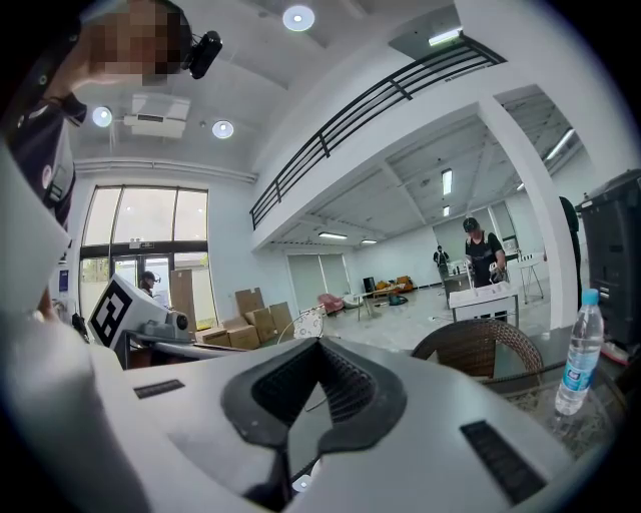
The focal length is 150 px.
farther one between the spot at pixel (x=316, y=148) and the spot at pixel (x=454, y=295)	The spot at pixel (x=316, y=148)
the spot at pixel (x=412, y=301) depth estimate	4.0 m
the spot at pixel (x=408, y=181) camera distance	2.3 m
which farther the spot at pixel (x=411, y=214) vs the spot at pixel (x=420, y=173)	The spot at pixel (x=411, y=214)
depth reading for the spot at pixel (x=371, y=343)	2.3 m
